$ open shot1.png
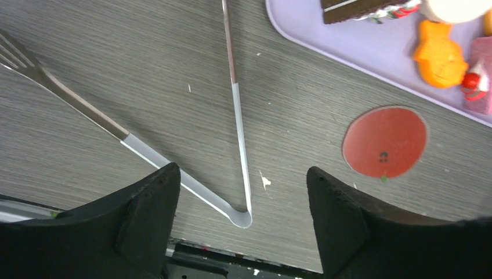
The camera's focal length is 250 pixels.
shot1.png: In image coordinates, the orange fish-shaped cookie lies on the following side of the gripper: right.
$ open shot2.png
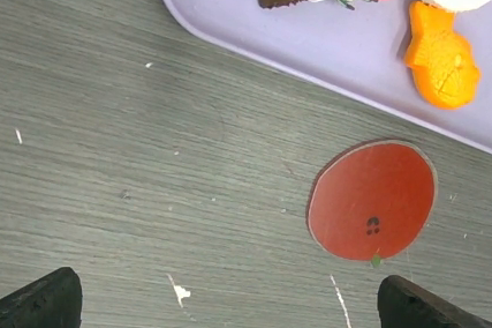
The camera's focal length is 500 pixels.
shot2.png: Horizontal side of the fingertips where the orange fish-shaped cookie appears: right
